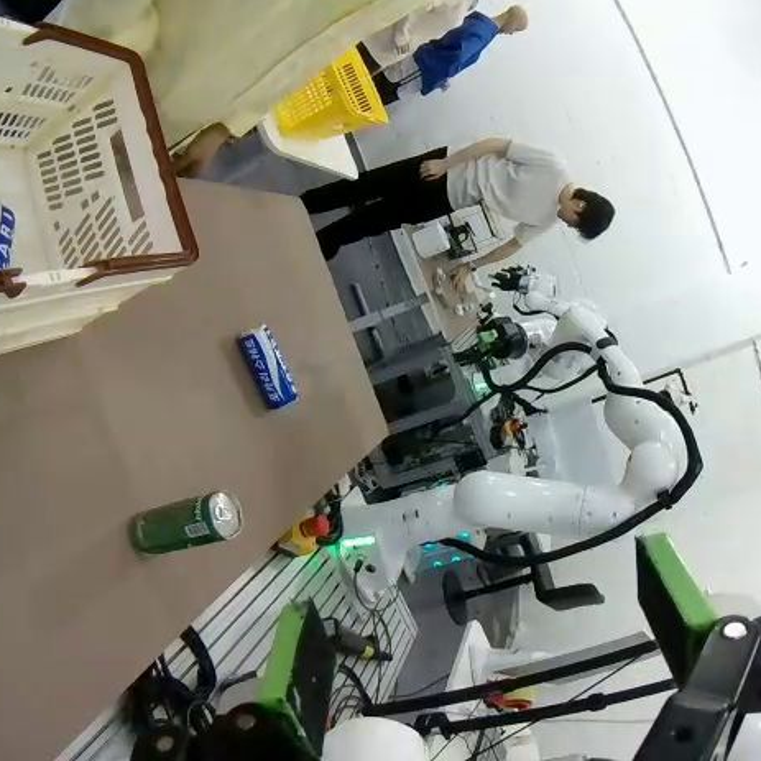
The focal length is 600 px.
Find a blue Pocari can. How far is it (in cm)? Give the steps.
Pixel: (258, 345)
Edges: (251, 331), (284, 404)
Size in pixels = sqrt((284 - 251)^2 + (404 - 331)^2) = 80 px
Physical size: about 14.8 cm
Distance from the camera = focal length * physical size / size in pixels = 600 * 14.8 / 80 = 111.0 cm
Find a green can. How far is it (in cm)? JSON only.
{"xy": [199, 521], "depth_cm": 61.3}
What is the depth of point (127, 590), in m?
0.604
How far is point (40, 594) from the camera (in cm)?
47.5
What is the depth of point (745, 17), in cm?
261.3
